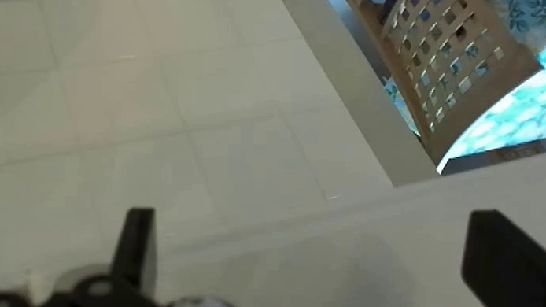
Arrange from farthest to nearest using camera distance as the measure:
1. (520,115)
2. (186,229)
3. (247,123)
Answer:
(520,115), (247,123), (186,229)

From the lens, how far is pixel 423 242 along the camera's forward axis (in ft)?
0.658

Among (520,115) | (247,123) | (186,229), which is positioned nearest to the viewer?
(186,229)

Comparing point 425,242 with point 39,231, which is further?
point 39,231

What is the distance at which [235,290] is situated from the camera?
0.550 ft

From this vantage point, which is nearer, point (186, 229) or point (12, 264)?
point (12, 264)

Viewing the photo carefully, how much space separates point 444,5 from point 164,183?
1130 mm

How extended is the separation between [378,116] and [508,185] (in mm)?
433

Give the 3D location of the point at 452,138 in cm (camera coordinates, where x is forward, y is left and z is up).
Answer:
(145.2, -42.7, 3.6)

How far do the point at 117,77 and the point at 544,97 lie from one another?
4.936 ft

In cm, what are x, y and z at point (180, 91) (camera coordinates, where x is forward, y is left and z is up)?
(60.2, 9.8, 6.5)

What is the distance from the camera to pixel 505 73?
1.311 m

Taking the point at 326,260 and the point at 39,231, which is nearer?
the point at 326,260

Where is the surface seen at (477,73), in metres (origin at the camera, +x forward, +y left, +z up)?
(1.378, -0.459, 0.181)

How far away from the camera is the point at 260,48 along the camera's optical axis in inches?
26.51

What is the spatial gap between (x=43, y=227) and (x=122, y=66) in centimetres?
20.4

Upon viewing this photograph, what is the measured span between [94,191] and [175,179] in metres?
0.076

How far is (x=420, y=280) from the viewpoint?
0.191 metres

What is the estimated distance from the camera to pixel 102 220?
1.609 feet

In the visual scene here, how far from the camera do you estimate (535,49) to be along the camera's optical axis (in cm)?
160.1

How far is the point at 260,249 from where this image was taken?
7.01 inches

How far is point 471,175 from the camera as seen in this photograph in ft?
0.745

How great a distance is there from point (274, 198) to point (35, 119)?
242 millimetres
